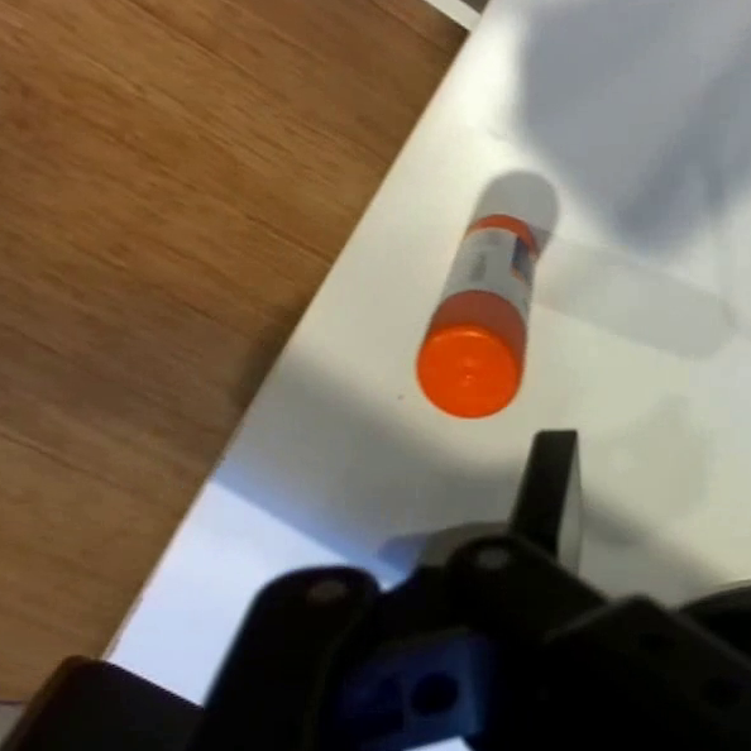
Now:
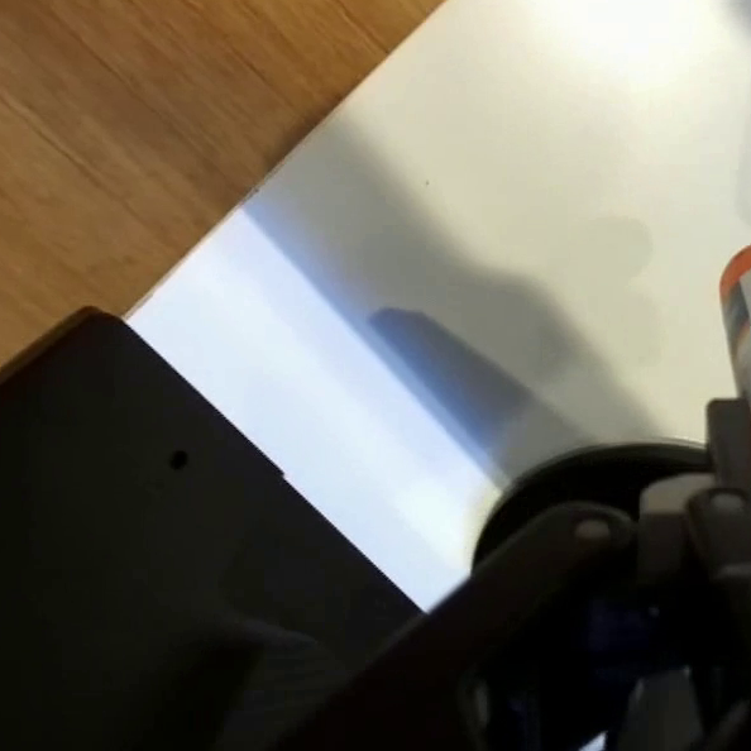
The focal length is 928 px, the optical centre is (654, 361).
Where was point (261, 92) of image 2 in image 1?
[209, 330]
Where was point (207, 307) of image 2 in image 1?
[208, 586]
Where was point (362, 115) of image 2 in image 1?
[313, 349]
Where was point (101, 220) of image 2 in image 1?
[82, 501]
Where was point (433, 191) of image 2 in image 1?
[408, 404]
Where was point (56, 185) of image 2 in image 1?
[28, 479]
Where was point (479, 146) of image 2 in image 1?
hidden
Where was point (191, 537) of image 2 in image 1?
out of view
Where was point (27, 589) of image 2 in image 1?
out of view
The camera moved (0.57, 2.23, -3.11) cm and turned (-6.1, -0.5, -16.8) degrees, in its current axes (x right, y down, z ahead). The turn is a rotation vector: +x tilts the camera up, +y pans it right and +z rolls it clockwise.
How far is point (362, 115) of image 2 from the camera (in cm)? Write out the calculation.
Same point in image 1: (313, 349)
Lens distortion: small
Corrected for the turn = (313, 349) rotated by (6.1, 0.5, 16.8) degrees = (350, 153)
Parallax in y = 153 - 115 = 38 px
Pixels from centre = 153 - 361 = -208 px
Depth = (focal length × move down - pixels from centre × move ahead) / parallax = (928 × 2.23 - (-208) × (-3.11)) / 38 = (2069.44 - 646.88) / 38 = 1422.56 / 38 = 37.4 cm
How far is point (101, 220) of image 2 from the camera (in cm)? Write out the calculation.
Same point in image 1: (82, 501)
Lens distortion: small
Corrected for the turn = (82, 501) rotated by (6.1, 0.5, 16.8) degrees = (92, 234)
Parallax in y = 234 - 220 = 14 px
Pixels from centre = 234 - 361 = -127 px
Depth = (focal length × move down - pixels from centre × move ahead) / parallax = (928 × 2.23 - (-127) × (-3.11)) / 14 = (2069.44 - 394.97) / 14 = 1674.47 / 14 = 119.6 cm
